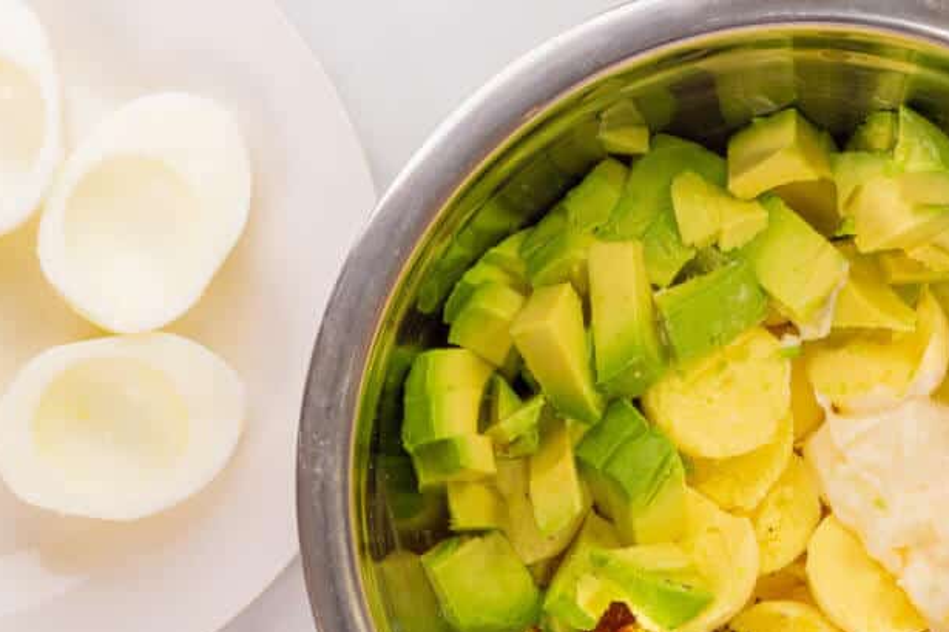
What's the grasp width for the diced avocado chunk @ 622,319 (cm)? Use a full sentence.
The span of the diced avocado chunk @ 622,319 from edge to edge is 1.2 centimetres.
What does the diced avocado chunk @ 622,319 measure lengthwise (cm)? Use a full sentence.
From one end to the other, the diced avocado chunk @ 622,319 is roughly 3.1 centimetres.
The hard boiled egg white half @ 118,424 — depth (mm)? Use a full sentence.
From the lens, the hard boiled egg white half @ 118,424 is about 481 millimetres away.
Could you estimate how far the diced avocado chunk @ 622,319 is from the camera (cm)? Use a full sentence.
From where the picture was taken, the diced avocado chunk @ 622,319 is about 40.8 centimetres away.
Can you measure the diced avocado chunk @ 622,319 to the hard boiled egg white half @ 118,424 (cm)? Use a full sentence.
The real-world distance between the diced avocado chunk @ 622,319 and the hard boiled egg white half @ 118,424 is approximately 13.2 centimetres.
